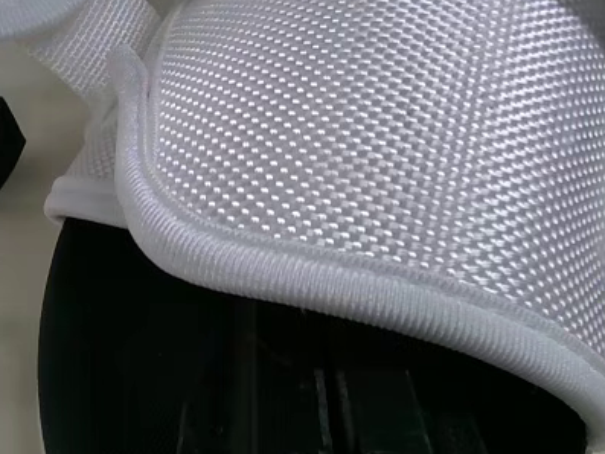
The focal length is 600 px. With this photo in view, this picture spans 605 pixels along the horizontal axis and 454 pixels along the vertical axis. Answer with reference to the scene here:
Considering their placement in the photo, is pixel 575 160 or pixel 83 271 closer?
pixel 575 160

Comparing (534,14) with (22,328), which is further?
(22,328)

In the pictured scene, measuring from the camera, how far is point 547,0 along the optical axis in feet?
0.259

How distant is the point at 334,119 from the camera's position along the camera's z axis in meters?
0.067

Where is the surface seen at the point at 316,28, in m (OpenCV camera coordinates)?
(0.002, -0.025, 0.075)

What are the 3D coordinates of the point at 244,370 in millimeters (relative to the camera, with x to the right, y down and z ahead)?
(-6, 15, 61)

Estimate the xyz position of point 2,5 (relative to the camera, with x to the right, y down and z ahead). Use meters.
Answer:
(-0.045, -0.034, 0.086)

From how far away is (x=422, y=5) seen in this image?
7.5 cm

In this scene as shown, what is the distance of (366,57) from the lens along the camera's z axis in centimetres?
7.1

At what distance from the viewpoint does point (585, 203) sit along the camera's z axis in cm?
7.6

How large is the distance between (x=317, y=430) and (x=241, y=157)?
1.16 inches

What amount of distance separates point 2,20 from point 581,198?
84 mm

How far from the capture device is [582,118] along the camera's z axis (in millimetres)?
78

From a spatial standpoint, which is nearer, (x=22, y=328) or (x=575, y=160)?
(x=575, y=160)

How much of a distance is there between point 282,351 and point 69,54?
0.062 meters

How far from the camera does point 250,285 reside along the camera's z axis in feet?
0.202

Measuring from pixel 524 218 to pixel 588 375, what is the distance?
0.018m

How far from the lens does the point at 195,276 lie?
0.064 m

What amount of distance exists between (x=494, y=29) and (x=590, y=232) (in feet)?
0.089

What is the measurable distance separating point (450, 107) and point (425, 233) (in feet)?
0.051

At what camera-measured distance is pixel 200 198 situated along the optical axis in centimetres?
6.6
